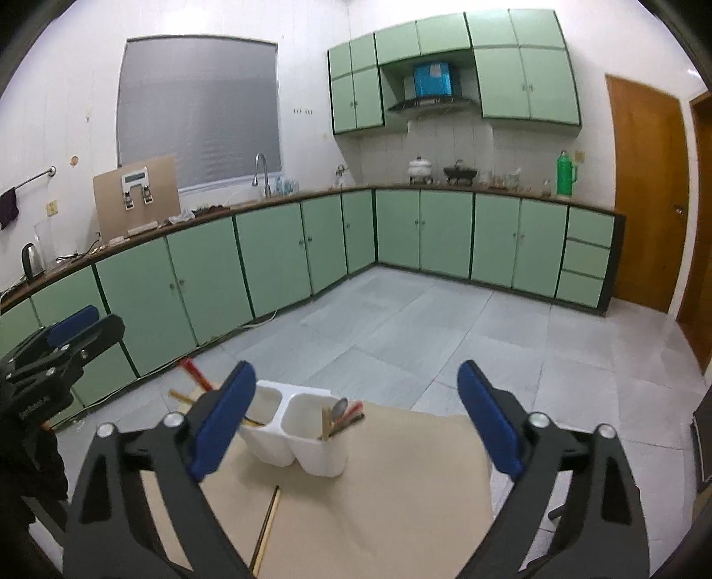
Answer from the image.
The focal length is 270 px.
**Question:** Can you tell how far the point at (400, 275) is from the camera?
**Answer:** 239 centimetres from the camera.

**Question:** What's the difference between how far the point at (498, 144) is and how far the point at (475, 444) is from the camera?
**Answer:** 155 centimetres behind.

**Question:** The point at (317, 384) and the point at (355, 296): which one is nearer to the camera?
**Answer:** The point at (317, 384) is closest.

